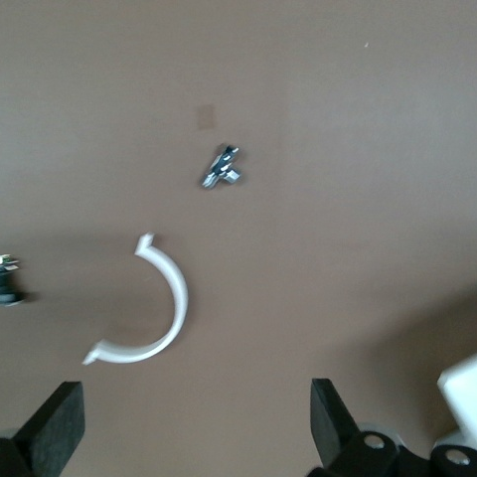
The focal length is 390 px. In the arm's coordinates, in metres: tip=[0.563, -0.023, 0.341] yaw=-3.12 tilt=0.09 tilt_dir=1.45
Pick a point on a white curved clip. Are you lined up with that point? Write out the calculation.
White curved clip: pixel (108, 352)
Where the gripper would land: (219, 243)
Error right in the picture ≈ -0.154 m
Error up in the picture ≈ -0.145 m
Picture right, in the arm's axes = (cos(yaw), sin(yaw)) = (cos(-3.12), sin(-3.12)) = (-1.000, -0.022)
Picture up, in the arm's axes = (-sin(yaw), cos(yaw)) = (0.022, -1.000)
Move = error right × picture right + error up × picture up = -0.154 × (-1.000, -0.022) + (-0.145) × (0.022, -1.000) = (0.151, 0.148) m
Goal = tip + move = (0.563, -0.023) + (0.151, 0.148) = (0.714, 0.125) m
Distance to move = √(0.151² + 0.148²) = 0.211 m
Lined up (within 0.02 m)? 0.211 ≥ 0.02, so no
